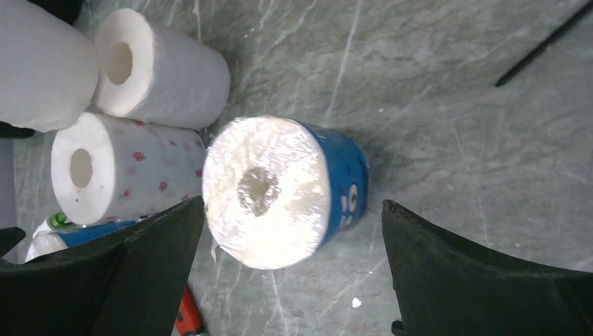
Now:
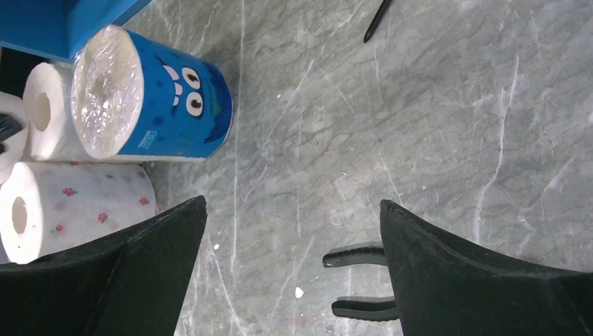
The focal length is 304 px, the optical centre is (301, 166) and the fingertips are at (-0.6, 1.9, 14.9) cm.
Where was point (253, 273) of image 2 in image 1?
[309, 272]
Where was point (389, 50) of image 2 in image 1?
[521, 102]
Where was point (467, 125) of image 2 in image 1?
[583, 201]
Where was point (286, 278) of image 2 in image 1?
[345, 287]
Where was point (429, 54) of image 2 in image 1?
[563, 120]
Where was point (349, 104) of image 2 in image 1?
[459, 143]
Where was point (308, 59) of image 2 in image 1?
[424, 82]
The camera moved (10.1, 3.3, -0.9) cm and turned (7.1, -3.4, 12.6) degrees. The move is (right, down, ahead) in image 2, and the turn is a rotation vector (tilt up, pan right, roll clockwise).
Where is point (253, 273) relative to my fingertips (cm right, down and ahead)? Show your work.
Match in image 1: (309, 272)
Lens distortion: small
Without the rotation = (309, 272) rotated by (-7.1, 3.4, -12.6) degrees = (356, 310)
Parallax in x = 356 − 253 = 103 px
Pixels from centre = 356 − 301 = 55 px
Depth = (focal length × move right − pixels from centre × move ahead) / parallax = (304 × 10.1 − 55 × (-0.9)) / 103 = (3070.4 − (-49.5)) / 103 = 3119.9 / 103 = 30.3 cm
Right of the camera = (x − centre x) × depth / focal length = (253 − 301) × 30.3 / 304 = -4.8 cm
Down from the camera = (y − centre y) × depth / focal length = (273 − 166) × 30.3 / 304 = 10.7 cm
From the fingertips = (right, down, depth) − fingertips = (-4.8, 10.7, 30.3) − (-0.6, 1.9, 14.9) = (-4.2, 8.8, 15.4) cm
Between the fingers? no
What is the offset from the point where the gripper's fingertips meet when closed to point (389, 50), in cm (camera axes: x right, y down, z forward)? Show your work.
Match in image 1: (521, 102)
Lens distortion: small
Without the rotation = (521, 102) rotated by (-7.1, 3.4, -12.6) degrees = (527, 90)
Parallax in x = 527 − 389 = 138 px
Pixels from centre = 527 − 301 = 226 px
Depth = (focal length × move right − pixels from centre × move ahead) / parallax = (304 × 10.1 − 226 × (-0.9)) / 138 = (3070.4 − (-203.4)) / 138 = 3273.8 / 138 = 23.7 cm
Right of the camera = (x − centre x) × depth / focal length = (389 − 301) × 23.7 / 304 = 6.9 cm
Down from the camera = (y − centre y) × depth / focal length = (50 − 166) × 23.7 / 304 = -9.0 cm
From the fingertips = (right, down, depth) − fingertips = (6.9, -9.0, 23.7) − (-0.6, 1.9, 14.9) = (7.5, -10.9, 8.8) cm
Between the fingers? no
